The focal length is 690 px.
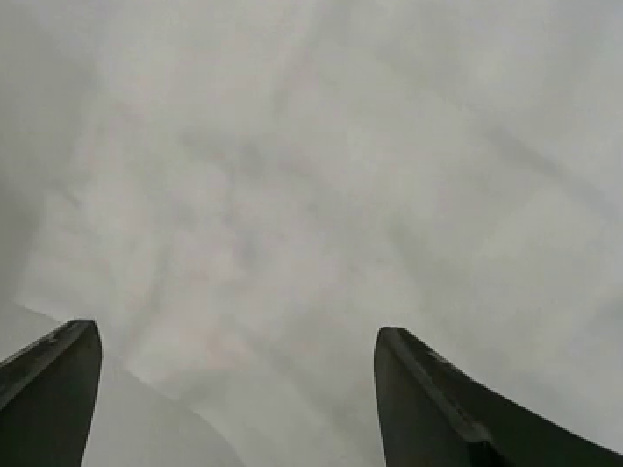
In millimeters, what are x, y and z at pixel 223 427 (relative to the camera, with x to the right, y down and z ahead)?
(-43, 95, 329)

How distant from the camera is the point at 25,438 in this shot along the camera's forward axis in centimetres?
10.4

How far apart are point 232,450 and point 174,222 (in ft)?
0.388

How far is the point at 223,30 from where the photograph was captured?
356 millimetres

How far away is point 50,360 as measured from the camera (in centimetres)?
11.7

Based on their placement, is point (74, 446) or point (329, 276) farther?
point (329, 276)

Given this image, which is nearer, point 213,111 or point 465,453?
point 465,453

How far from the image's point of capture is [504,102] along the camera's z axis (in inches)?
11.97

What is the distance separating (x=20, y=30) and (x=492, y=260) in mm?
304

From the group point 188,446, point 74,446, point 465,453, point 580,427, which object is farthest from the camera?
point 188,446

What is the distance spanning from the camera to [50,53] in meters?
0.395

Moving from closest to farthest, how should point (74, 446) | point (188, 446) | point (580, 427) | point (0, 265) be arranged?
point (74, 446), point (580, 427), point (188, 446), point (0, 265)

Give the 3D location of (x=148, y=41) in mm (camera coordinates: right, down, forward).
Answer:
(-89, -104, 372)

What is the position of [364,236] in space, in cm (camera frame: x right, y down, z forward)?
(2.4, 0.2, 31.7)

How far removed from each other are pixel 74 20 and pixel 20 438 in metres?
0.341

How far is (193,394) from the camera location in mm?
336

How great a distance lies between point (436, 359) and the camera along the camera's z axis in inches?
4.97

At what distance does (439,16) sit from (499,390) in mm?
167

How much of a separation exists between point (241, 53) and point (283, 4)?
0.032 m

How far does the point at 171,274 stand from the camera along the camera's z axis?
0.349m

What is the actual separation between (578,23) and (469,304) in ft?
0.413

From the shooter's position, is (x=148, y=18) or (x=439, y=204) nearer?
(x=439, y=204)

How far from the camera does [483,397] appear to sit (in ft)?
0.345
